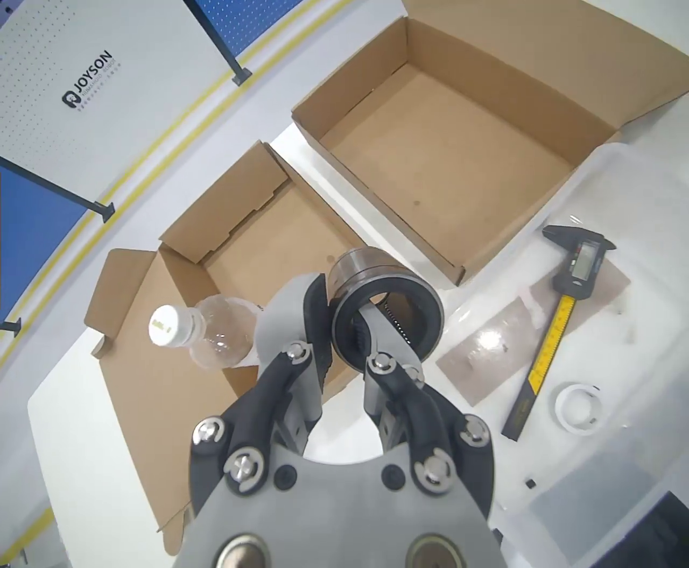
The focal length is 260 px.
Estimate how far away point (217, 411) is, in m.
0.292
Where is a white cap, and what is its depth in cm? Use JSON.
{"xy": [173, 326], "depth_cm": 17.7}
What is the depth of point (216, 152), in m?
1.703
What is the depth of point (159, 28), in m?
1.394
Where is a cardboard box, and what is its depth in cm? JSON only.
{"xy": [463, 117], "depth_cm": 34.1}
